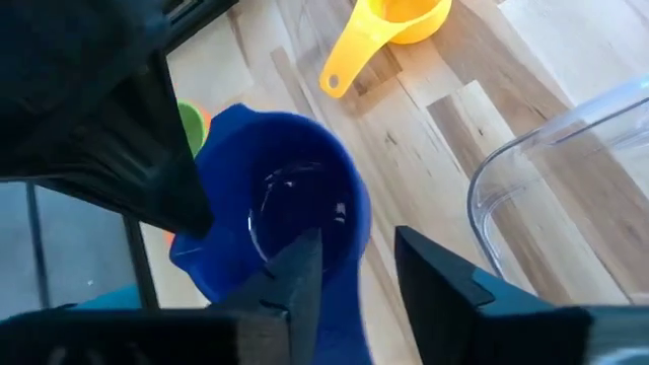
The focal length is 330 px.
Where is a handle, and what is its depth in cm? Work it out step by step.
Pixel: (368, 31)
Edge pixels: (338, 96), (379, 18)
Size in pixels = sqrt((379 - 338)^2 + (96 - 18)^2) = 88 px
True size: about 6.7 cm
Distance = focal length * true size / size in pixels = 330 * 6.7 / 88 = 25.1 cm
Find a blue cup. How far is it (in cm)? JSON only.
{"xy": [282, 183], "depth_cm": 15.8}
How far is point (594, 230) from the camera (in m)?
0.218
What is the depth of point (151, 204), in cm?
11.0
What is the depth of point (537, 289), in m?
0.224
